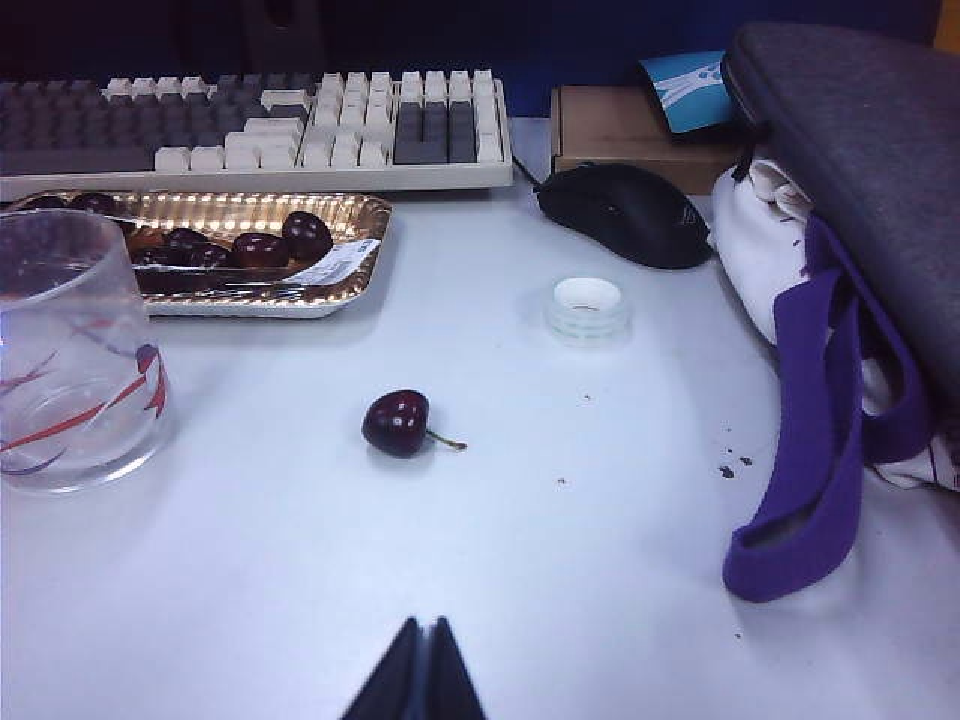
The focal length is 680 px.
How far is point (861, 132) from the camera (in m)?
0.338
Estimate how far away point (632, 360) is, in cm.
34.8
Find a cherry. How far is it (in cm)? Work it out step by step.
Pixel: (398, 423)
Edges: (384, 452), (428, 416)
Size in the image = sqrt((428 - 384)**2 + (452 - 416)**2) = 57 px
Actual size ~ 2.4 cm
Distance = focal length * actual size / size in the image = 680 * 2.4 / 57 = 28.6 cm
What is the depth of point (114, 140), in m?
0.481
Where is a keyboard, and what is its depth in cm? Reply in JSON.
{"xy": [302, 128], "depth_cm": 50.0}
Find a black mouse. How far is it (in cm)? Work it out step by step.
Pixel: (630, 213)
Edges: (555, 173), (711, 252)
Size in the image = sqrt((711 - 555)**2 + (252 - 173)**2) = 175 px
Actual size ~ 11.9 cm
Distance = focal length * actual size / size in the image = 680 * 11.9 / 175 = 46.2 cm
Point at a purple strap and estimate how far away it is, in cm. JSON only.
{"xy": [818, 450], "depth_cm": 25.5}
